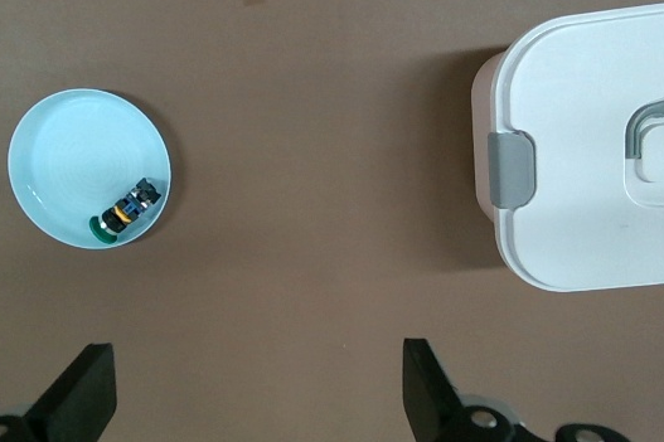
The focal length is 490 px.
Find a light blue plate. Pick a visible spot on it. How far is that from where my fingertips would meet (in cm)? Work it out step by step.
Where the fingertips would meet: pixel (261, 349), depth ≈ 16.4 cm
Light blue plate: pixel (82, 147), depth ≈ 56.3 cm
Forward = object depth - fingertip depth = 56.3 - 16.4 = 39.9 cm
Right of the fingertips ≈ -23.3 cm
Down from the fingertips ≈ -8.2 cm
Distance = √(forward² + right² + down²) = √(39.9² + (-23.3)² + (-8.2)²) = 46.9 cm
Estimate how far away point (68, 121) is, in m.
0.56
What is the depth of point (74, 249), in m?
0.59
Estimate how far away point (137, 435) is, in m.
0.63
